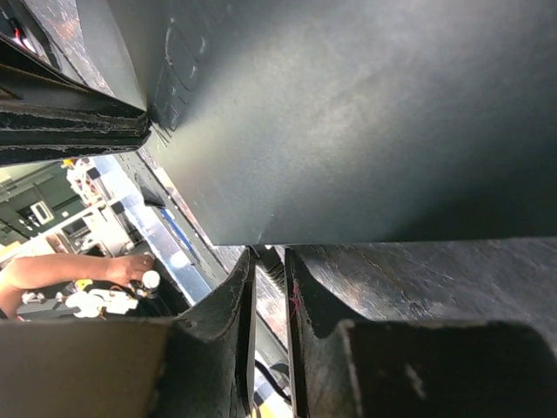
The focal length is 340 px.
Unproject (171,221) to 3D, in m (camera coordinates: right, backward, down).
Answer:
(-0.114, -0.369, 0.013)

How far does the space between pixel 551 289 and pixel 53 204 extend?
17.350 feet

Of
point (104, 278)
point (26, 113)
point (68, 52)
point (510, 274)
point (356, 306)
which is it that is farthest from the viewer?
point (104, 278)

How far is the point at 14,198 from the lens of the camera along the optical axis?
14.311 feet

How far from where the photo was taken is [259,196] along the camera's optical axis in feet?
0.276

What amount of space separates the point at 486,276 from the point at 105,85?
0.960 ft

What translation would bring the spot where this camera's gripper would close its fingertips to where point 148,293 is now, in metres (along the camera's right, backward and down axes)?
(-0.342, -0.758, 0.202)

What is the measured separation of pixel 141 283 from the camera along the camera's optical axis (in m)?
0.914

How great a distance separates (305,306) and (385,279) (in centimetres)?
3.6

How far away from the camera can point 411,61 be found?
36 mm

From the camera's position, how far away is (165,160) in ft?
0.451

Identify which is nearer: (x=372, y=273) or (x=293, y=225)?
(x=293, y=225)

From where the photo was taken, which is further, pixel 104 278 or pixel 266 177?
pixel 104 278

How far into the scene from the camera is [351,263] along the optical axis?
0.120m

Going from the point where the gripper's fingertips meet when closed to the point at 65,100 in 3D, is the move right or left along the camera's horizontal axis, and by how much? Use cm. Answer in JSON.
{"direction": "left", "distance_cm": 6.4}

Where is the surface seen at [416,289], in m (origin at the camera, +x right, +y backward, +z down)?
(0.041, -0.098, 0.023)

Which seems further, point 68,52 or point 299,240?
point 68,52

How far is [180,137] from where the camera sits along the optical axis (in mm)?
106

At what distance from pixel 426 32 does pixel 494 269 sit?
5.9 centimetres

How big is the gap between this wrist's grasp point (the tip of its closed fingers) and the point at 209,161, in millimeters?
64

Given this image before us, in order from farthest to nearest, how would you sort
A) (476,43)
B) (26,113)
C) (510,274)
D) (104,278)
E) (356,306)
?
(104,278) → (356,306) → (26,113) → (510,274) → (476,43)

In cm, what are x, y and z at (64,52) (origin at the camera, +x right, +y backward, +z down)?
(-20.7, -32.8, -15.3)

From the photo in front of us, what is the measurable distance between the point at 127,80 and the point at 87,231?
150.61 inches

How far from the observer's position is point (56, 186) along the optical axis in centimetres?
448.8

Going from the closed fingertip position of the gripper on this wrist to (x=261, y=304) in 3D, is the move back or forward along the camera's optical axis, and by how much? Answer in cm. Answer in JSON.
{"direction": "forward", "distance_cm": 11.8}

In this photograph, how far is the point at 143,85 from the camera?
10.7 cm

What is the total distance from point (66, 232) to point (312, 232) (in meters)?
3.942
